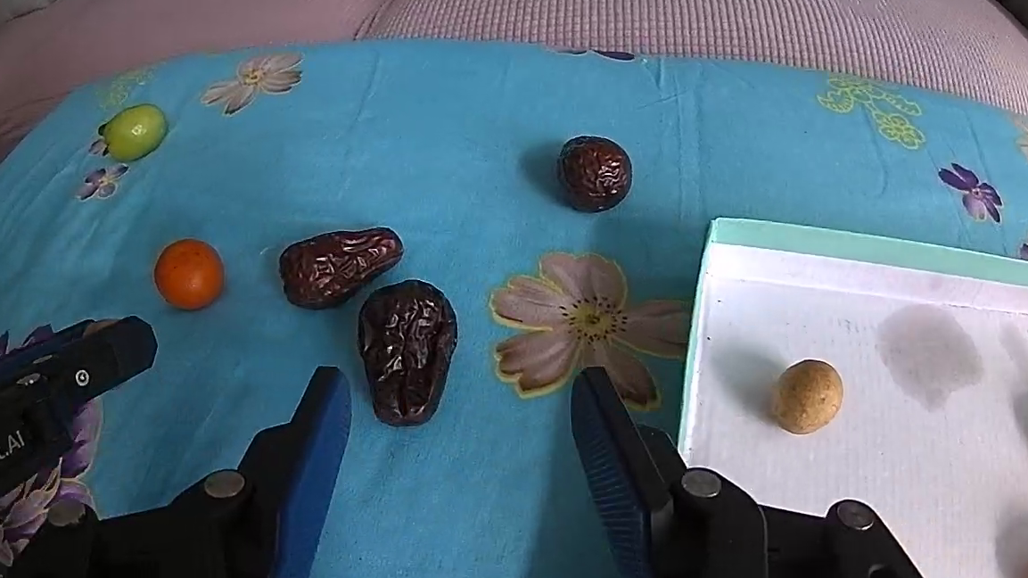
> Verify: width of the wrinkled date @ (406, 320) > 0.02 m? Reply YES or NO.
YES
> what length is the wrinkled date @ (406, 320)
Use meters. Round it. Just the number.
0.05
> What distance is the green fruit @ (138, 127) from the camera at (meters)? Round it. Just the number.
0.34
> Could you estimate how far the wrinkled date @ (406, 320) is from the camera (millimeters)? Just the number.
192
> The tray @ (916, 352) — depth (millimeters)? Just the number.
160
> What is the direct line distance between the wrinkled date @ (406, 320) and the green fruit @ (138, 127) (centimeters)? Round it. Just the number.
28
